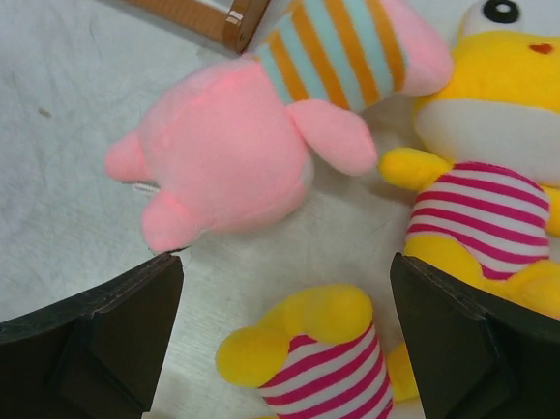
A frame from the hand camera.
<question>the depth at the spot at (390, 69)?</question>
<answer>around 0.199 m</answer>
<question>What is the depth value of the spot at (426, 285)?</question>
<answer>around 0.115 m</answer>
<question>how far apart the spot at (272, 155) and the spot at (281, 10)</question>
<answer>around 0.157 m</answer>
<question>Could you tell me how far apart the spot at (333, 24) and the spot at (426, 285) really are?</question>
<answer>around 0.140 m</answer>
<question>Find the distance between the spot at (281, 10) and the camera.</question>
<answer>around 0.293 m</answer>
<question>How far from the camera would you say the spot at (209, 165) is?</question>
<answer>around 0.200 m</answer>
<question>How far from the camera would you say the spot at (475, 252) is?</question>
<answer>around 0.214 m</answer>
